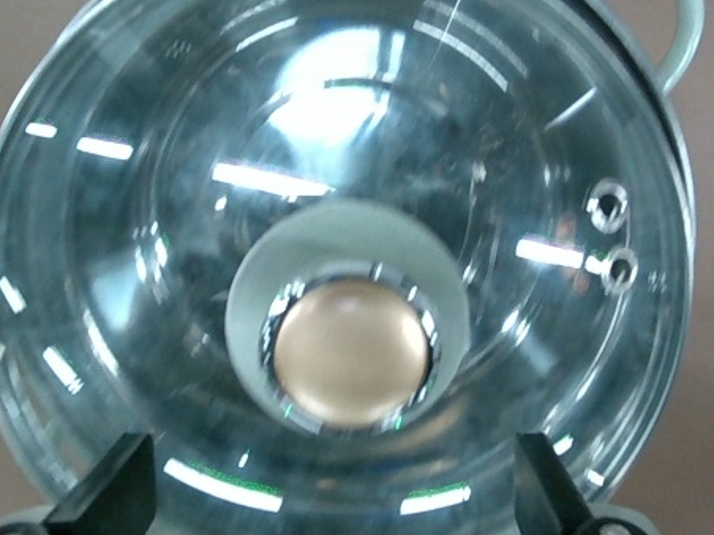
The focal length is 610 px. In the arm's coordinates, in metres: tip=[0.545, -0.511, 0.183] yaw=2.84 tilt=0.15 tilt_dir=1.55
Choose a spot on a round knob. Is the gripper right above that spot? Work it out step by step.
Round knob: at (348, 352)
Where the gripper would land: (341, 245)
Gap right in the picture ≈ 0.004 m
Gap up in the picture ≈ 0.030 m (measured parallel to the ground, though from here the point appears below the landing spot)
Picture right, in the arm's axes = (cos(yaw), sin(yaw)) = (cos(2.84), sin(2.84)) = (-0.955, 0.297)
Picture up, in the arm's axes = (-sin(yaw), cos(yaw)) = (-0.297, -0.955)
Move = gap right · picture right + gap up · picture up = 0.004 · (-0.955, 0.297) + 0.030 · (-0.297, -0.955) = (-0.013, -0.027) m
New position = tip + move = (0.545, -0.511) + (-0.013, -0.027) = (0.532, -0.538) m
Distance to move = √((-0.013)² + (-0.027)²) = 0.030 m
Lined up (within 0.02 m)? 0.030 ≥ 0.02, so no
